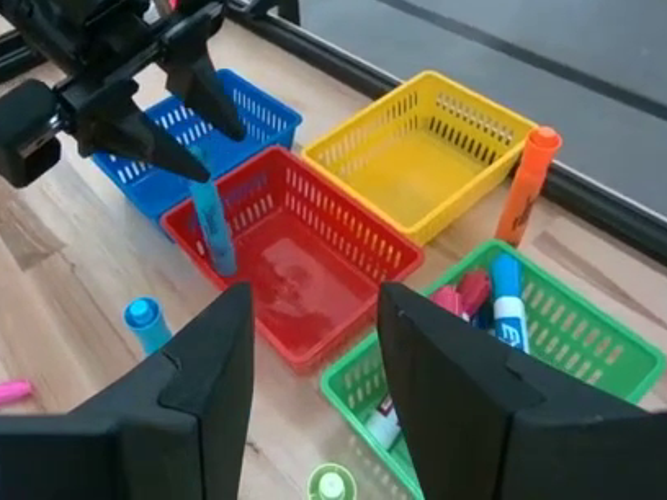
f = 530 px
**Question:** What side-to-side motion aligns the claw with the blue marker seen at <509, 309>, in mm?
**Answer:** right by 132 mm

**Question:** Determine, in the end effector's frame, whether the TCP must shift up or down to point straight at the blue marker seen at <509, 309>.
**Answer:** down

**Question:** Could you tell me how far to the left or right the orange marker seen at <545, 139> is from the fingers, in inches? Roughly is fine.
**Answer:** right by 6 in

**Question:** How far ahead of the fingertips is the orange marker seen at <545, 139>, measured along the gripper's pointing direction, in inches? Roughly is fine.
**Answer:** roughly 8 in

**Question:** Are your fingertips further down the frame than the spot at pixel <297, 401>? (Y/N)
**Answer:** N

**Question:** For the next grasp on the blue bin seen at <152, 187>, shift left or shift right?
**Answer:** left

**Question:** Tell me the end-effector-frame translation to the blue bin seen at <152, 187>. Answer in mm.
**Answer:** left by 113 mm / down by 95 mm / forward by 361 mm

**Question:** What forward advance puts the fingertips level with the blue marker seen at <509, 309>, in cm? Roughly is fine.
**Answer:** roughly 17 cm

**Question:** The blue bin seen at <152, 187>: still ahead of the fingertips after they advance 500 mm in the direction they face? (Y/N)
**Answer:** N

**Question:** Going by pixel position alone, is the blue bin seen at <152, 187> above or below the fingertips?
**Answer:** above

